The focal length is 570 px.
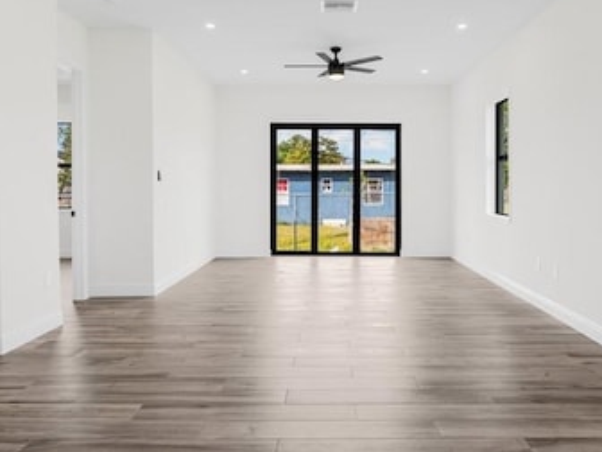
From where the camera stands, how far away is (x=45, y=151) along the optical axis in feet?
15.3

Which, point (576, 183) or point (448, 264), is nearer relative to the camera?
point (576, 183)

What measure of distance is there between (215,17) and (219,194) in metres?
4.35

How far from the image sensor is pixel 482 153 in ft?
24.2

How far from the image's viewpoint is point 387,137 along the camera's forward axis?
30.7 ft

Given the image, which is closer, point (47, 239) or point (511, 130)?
point (47, 239)

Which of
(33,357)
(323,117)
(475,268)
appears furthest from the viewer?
(323,117)

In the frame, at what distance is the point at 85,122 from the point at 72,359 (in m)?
2.89

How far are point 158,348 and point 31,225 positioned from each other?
1.38 metres

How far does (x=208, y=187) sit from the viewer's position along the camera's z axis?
886cm

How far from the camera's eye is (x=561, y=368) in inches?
138

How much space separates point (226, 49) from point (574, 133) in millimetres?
4118

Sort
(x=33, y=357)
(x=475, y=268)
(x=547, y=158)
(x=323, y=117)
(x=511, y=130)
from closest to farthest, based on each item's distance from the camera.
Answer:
1. (x=33, y=357)
2. (x=547, y=158)
3. (x=511, y=130)
4. (x=475, y=268)
5. (x=323, y=117)

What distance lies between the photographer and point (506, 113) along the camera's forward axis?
671 cm

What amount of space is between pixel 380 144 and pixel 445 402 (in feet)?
22.4

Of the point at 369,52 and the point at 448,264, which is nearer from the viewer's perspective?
the point at 369,52

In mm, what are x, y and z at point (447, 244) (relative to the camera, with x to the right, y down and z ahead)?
(2429, 302, 9358)

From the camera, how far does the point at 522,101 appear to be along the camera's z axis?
5.66m

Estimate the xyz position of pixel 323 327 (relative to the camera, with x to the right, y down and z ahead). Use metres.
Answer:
(0.19, 0.81, 4.71)

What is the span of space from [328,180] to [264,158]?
3.68ft

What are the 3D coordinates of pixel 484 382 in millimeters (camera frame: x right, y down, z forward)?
(1063, 897, 3286)

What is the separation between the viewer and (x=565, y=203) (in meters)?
4.63

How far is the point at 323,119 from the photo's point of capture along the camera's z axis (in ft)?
30.8
